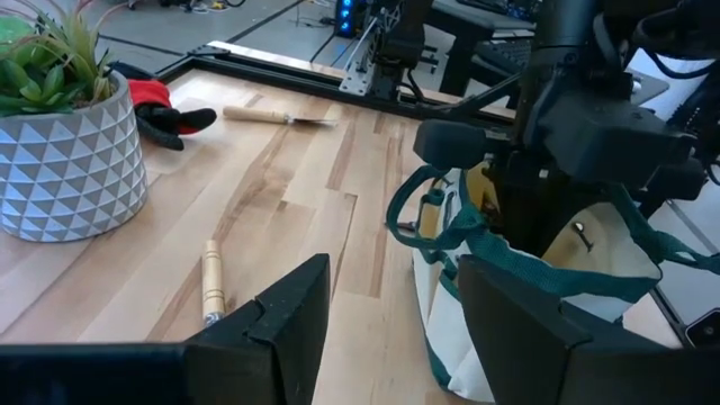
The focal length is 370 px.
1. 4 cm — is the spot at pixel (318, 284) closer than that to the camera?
No.
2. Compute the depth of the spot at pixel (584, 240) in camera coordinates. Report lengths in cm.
26.4 cm.
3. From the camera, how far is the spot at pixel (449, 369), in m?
0.271 m.
